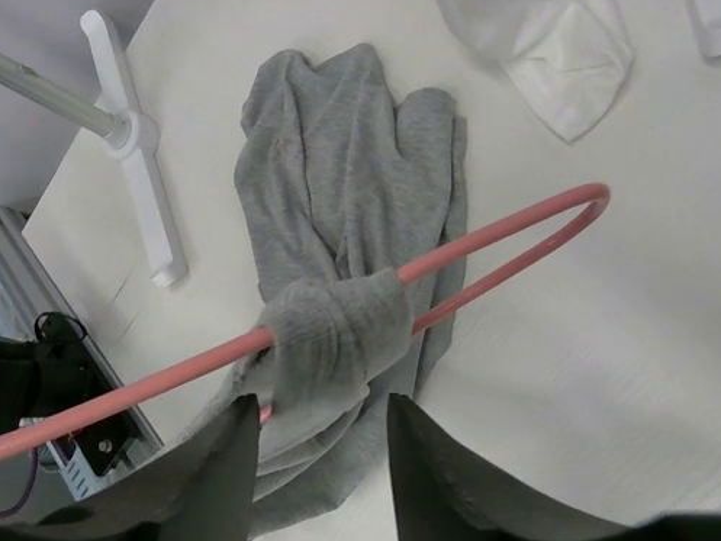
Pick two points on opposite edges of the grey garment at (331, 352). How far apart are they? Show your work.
True size ≈ 38.8 cm
Opposite edges: (310, 517), (372, 48)
Size in the image = √((372 - 310)² + (517 - 48)²) = 473 px
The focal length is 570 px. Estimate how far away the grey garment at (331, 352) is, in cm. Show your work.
Distance = focal length × true size / size in the image = 570 × 38.8 / 473 = 46.8 cm
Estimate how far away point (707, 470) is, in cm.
32.7
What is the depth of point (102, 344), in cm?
61.3
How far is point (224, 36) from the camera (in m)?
0.575
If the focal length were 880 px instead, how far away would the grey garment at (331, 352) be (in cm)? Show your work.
Distance = focal length × true size / size in the image = 880 × 38.8 / 473 = 72.2 cm
